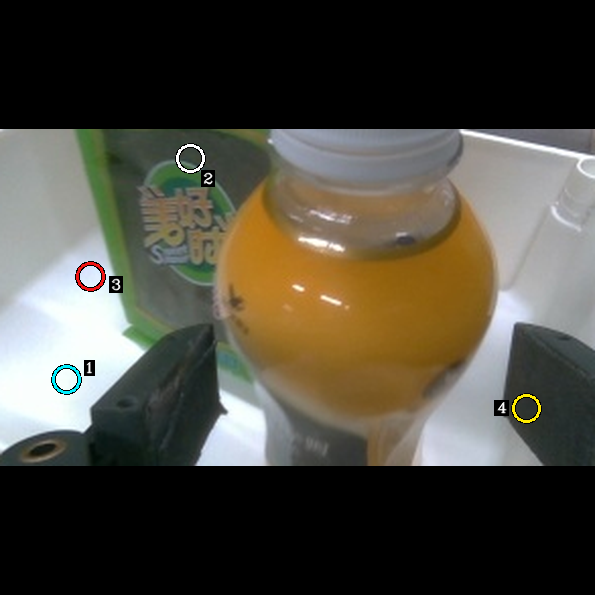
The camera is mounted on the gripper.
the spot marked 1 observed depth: 227 millimetres.
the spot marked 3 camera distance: 276 millimetres.
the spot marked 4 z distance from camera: 88 millimetres.
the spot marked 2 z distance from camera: 161 millimetres.
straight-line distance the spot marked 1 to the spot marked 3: 74 millimetres.
